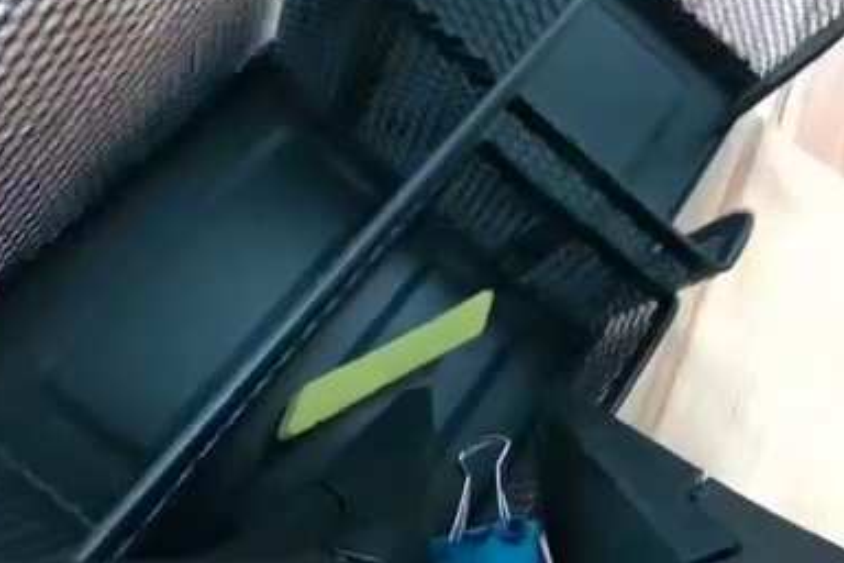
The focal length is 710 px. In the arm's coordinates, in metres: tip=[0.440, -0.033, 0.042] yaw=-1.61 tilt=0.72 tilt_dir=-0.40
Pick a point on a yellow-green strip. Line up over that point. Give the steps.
Yellow-green strip: at (381, 363)
Spot straight below the gripper: (406, 456)
Error right in the picture ≈ -0.008 m
Error up in the picture ≈ 0.019 m
Picture right, in the arm's axes = (cos(yaw), sin(yaw)) = (cos(-1.61), sin(-1.61)) = (-0.039, -0.999)
Picture up, in the arm's axes = (-sin(yaw), cos(yaw)) = (0.999, -0.039)
Move = error right × picture right + error up × picture up = -0.008 × (-0.039, -0.999) + 0.019 × (0.999, -0.039) = (0.019, 0.007) m
Target = tip + move = (0.440, -0.033) + (0.019, 0.007) = (0.459, -0.026) m
Distance to move = √(0.019² + 0.007²) = 0.02025 m
Lined up before moving (within 0.02 m)? 0.02025 ≥ 0.02, so no
